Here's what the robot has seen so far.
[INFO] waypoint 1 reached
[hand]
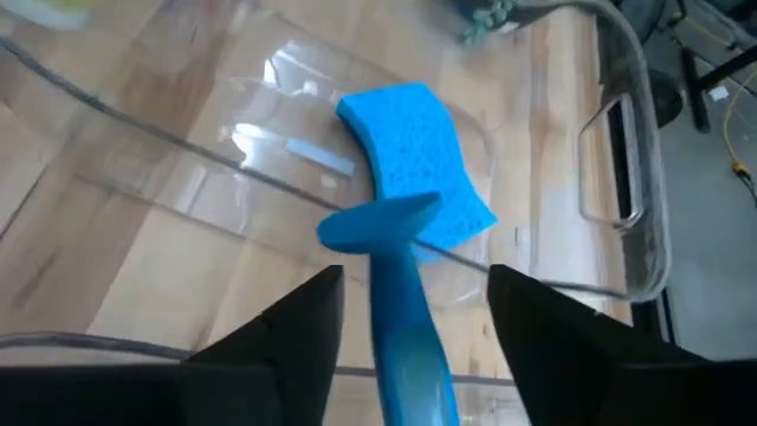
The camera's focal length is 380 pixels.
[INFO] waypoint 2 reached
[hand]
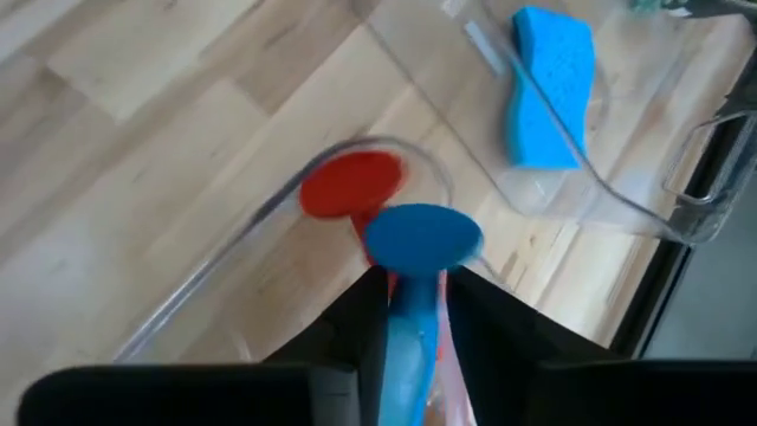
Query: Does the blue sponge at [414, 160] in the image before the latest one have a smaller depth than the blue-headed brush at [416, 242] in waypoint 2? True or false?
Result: false
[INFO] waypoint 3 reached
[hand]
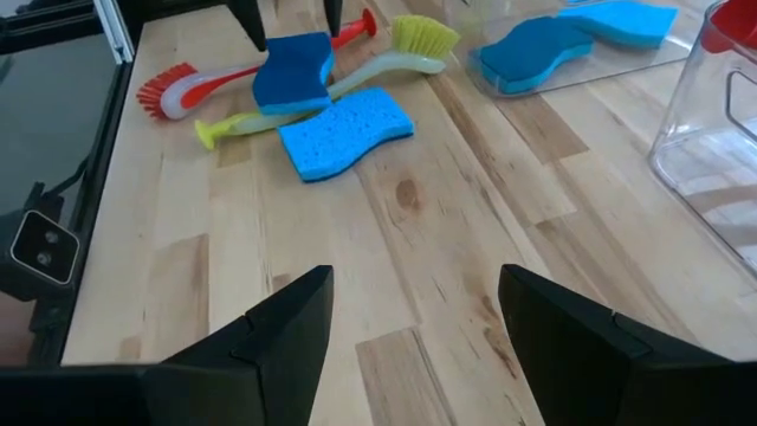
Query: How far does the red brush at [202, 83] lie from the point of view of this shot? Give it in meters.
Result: about 0.383 m
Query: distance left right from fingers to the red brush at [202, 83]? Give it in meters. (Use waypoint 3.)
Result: 0.195 m left
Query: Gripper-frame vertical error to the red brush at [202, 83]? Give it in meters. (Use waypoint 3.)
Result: 0.044 m up
